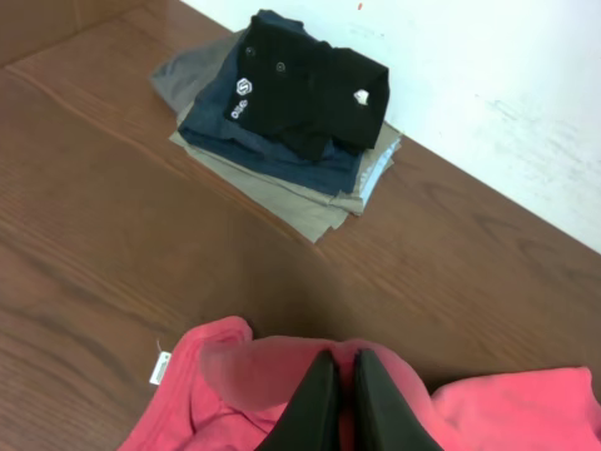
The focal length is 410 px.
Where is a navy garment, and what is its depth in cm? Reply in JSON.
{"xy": [214, 133], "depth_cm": 54.6}
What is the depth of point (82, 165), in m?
0.506
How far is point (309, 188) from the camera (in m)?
0.585
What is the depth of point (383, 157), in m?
0.681
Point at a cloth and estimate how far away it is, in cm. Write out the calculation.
Position in the image: (292, 104)
Edges: (238, 70), (381, 123)
Span in pixels = √((381 - 238)² + (123 - 70)²) = 153 px
True span ≈ 22.3 cm
Depth = focal length × true span / span in pixels = 410 × 22.3 / 153 = 59.8 cm
